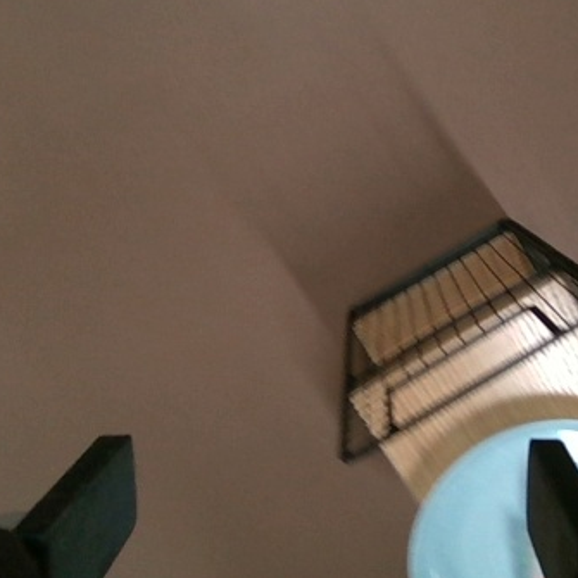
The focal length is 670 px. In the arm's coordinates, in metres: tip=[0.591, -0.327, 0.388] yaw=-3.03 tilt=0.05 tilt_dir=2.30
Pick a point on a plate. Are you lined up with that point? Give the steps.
Plate: at (473, 559)
Going straight down, the gripper lands at: (347, 237)
Error right in the image ≈ 0.077 m
Error up in the image ≈ -0.190 m
Image right, in the arm's axes = (cos(yaw), sin(yaw)) = (cos(-3.03), sin(-3.03)) = (-0.994, -0.111)
Image up, in the arm's axes = (-sin(yaw), cos(yaw)) = (0.111, -0.994)
Move = error right * image right + error up * image up = 0.077 * (-0.994, -0.111) + (-0.190) * (0.111, -0.994) = (-0.098, 0.180) m
Target = tip + move = (0.591, -0.327) + (-0.098, 0.180) = (0.493, -0.147) m
Distance to move = sqrt((-0.098)^2 + 0.180^2) = 0.205 m
Lined up (within 0.02 m)? 0.205 >= 0.02, so no
